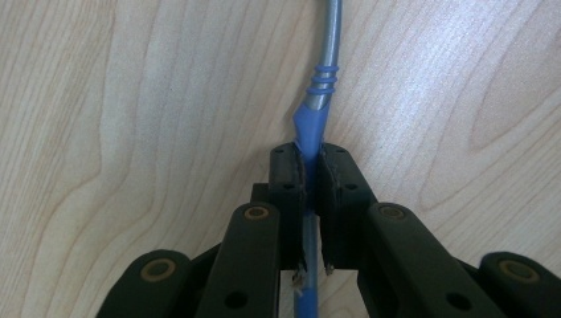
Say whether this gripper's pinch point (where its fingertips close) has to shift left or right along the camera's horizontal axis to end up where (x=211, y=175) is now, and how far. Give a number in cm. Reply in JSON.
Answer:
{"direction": "left", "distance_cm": 3.7}

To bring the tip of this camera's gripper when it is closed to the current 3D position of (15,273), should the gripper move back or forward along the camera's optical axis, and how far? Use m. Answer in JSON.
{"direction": "forward", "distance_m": 0.018}

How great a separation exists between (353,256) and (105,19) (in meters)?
0.11

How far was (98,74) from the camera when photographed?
0.339ft

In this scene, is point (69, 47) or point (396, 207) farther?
point (69, 47)

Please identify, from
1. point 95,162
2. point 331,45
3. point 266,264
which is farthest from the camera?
point 95,162

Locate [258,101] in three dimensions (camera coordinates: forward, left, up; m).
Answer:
(0.101, 0.007, 0.020)

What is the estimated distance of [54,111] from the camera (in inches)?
4.26

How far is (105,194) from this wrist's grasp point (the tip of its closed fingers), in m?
0.08

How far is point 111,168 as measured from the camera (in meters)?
0.11

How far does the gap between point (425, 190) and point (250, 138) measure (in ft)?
0.22

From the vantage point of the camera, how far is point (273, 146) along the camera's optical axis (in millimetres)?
105

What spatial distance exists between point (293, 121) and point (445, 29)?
0.06 metres

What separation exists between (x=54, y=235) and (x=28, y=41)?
78mm

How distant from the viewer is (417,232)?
6.4 centimetres

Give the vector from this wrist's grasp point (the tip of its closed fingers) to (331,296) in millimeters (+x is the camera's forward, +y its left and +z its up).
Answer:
(8, -11, -51)

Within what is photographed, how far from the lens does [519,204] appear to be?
0.342ft

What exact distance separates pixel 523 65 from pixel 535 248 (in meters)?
0.07

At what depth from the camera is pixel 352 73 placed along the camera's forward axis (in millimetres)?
97

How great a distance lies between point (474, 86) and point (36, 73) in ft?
0.51

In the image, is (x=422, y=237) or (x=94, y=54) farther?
(x=94, y=54)

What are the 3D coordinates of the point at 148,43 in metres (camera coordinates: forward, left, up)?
(0.099, 0.045, 0.040)

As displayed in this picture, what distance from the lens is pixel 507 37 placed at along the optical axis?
0.09 m

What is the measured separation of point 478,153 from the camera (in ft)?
0.33

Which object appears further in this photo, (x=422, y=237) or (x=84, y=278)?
(x=84, y=278)

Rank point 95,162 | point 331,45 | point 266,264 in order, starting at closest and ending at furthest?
point 266,264 → point 331,45 → point 95,162

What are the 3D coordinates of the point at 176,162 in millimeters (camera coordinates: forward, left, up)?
(110, 39, -1)
